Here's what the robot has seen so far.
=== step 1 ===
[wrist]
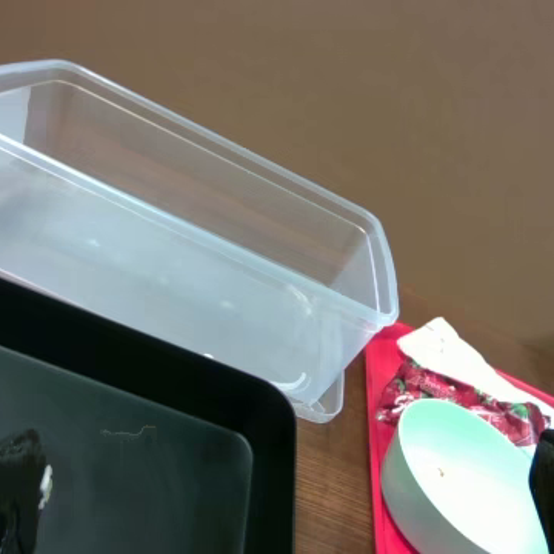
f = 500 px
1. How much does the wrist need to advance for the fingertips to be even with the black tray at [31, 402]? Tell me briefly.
Around 5.7 inches to go.
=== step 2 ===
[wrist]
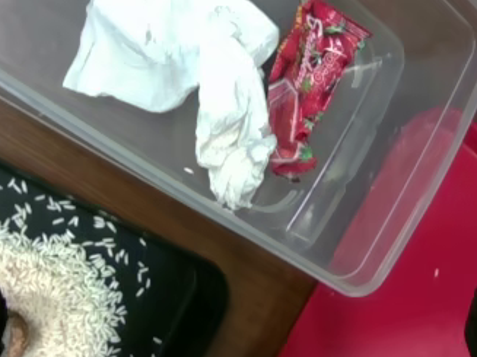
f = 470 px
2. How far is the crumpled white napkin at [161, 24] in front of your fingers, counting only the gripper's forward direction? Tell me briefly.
That'd be 8.3 inches.
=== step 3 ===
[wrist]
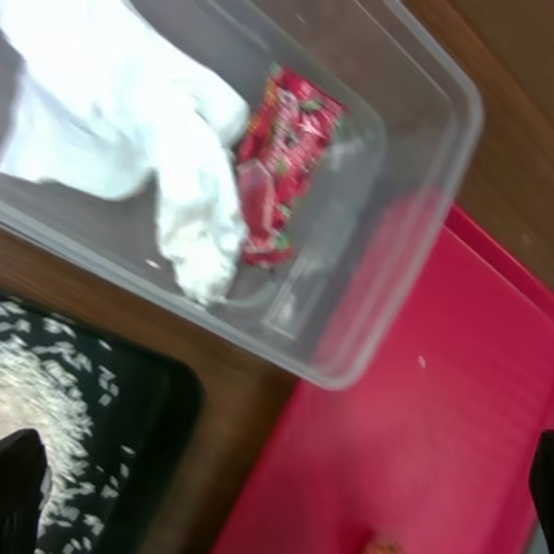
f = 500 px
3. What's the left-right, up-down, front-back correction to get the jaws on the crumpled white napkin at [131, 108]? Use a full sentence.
Travel 3.3 inches to the left, 1.5 inches up and 8.0 inches forward.
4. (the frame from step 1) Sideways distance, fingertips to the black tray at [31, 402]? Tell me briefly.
About 5.6 inches to the left.
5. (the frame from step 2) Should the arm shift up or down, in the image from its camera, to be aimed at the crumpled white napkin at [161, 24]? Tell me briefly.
Shift up.
